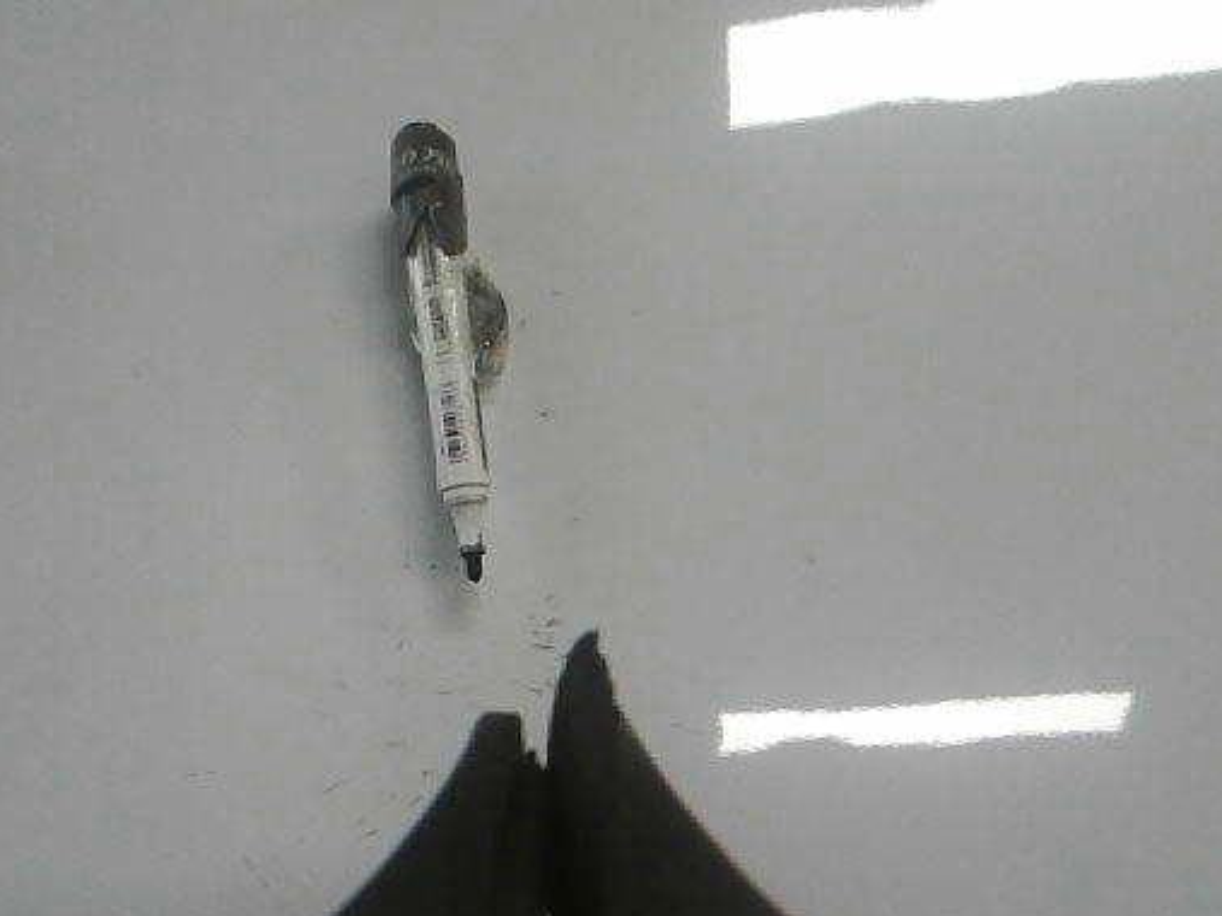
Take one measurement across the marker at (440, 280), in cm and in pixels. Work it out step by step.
True size ≈ 12.5 cm
Opposite edges: (416, 123), (483, 556)
Apparent size = sqrt((483 - 416)^2 + (556 - 123)^2) = 438 px
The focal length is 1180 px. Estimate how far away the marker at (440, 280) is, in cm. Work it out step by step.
Distance from the camera = focal length * true size / apparent size = 1180 * 12.5 / 438 = 33.7 cm
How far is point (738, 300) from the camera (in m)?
0.361
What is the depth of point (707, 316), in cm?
36.1
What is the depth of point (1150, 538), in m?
0.334
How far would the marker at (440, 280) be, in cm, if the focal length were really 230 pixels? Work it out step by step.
Distance from the camera = focal length * true size / apparent size = 230 * 12.5 / 438 = 6.6 cm
